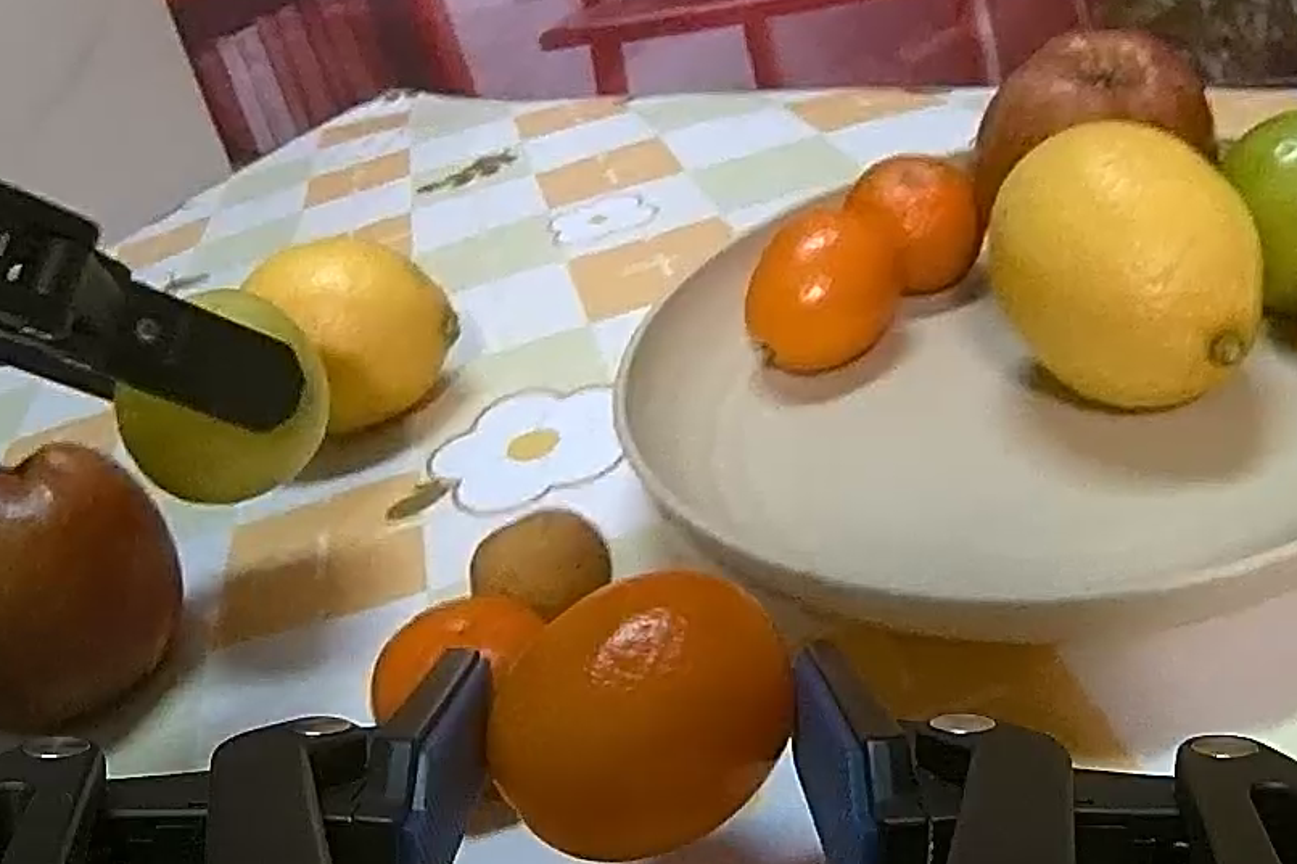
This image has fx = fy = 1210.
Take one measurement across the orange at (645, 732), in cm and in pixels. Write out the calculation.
Real size: about 3.2 cm
Endpoints: (604, 584), (678, 850)
Apparent size = sqrt((678 - 604)^2 + (850 - 584)^2) = 276 px
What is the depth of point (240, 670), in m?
0.254
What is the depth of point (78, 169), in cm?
118.4
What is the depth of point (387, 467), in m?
0.316
